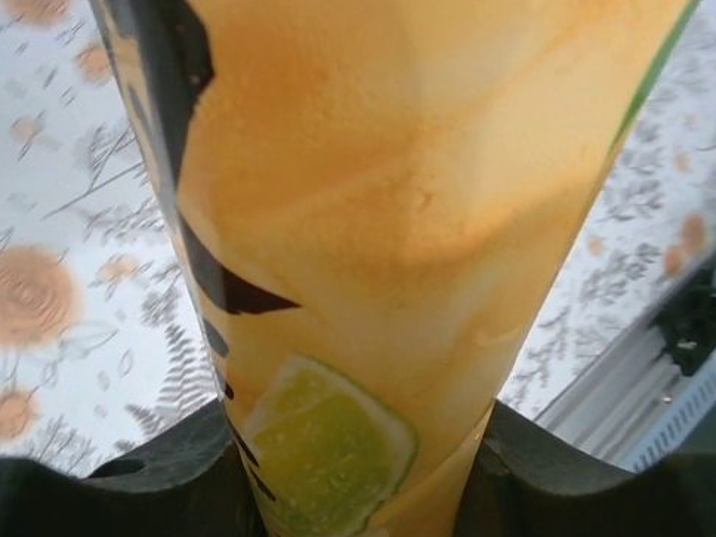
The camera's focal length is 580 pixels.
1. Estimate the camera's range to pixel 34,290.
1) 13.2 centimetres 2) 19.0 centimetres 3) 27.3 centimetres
3) 27.3 centimetres
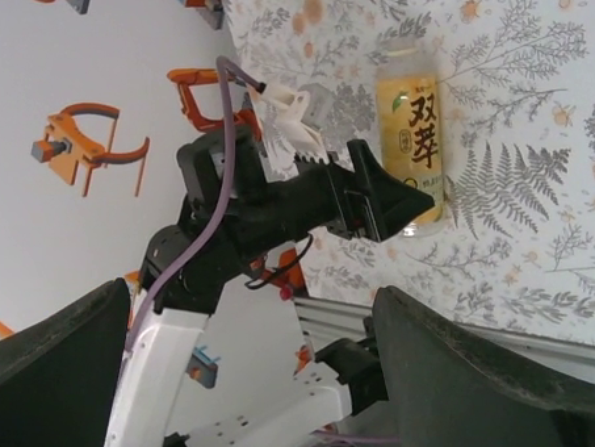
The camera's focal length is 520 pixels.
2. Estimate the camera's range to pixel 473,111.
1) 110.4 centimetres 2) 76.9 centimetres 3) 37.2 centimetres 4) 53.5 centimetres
4) 53.5 centimetres
